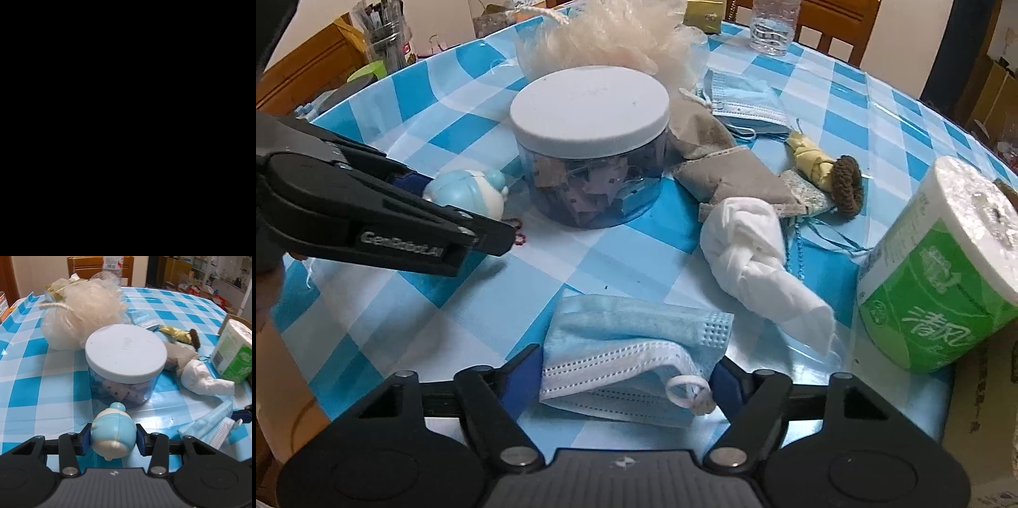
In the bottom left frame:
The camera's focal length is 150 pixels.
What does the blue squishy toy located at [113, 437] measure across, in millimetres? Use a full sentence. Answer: The true width of the blue squishy toy located at [113, 437] is 44 millimetres.
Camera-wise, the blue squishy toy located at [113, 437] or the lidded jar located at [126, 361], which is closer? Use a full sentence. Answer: The blue squishy toy located at [113, 437] and the lidded jar located at [126, 361] differ in depth, and the closer of them is the blue squishy toy.
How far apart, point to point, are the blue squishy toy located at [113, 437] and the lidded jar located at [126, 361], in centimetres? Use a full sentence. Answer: The lidded jar located at [126, 361] lies at a distance from the blue squishy toy located at [113, 437] of about 8.1 centimetres.
